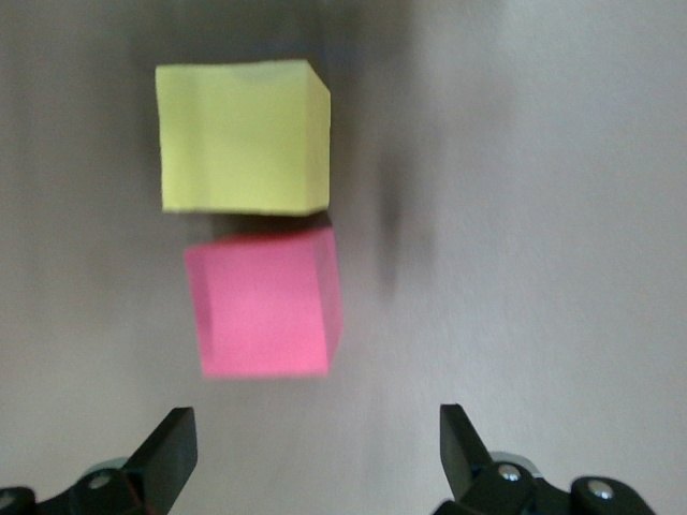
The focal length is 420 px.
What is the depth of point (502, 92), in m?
0.211
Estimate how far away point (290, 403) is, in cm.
25.5
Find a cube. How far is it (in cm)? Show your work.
Position in the image: (244, 128)
Edges: (243, 63), (243, 212)
Apparent size = 212 - 63 = 149 px
Physical size ≈ 5.9 cm
Depth = focal length × physical size / apparent size = 420 × 5.9 / 149 = 16.6 cm
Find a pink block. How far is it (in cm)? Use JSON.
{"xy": [265, 294], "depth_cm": 18.4}
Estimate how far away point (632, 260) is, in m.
0.218
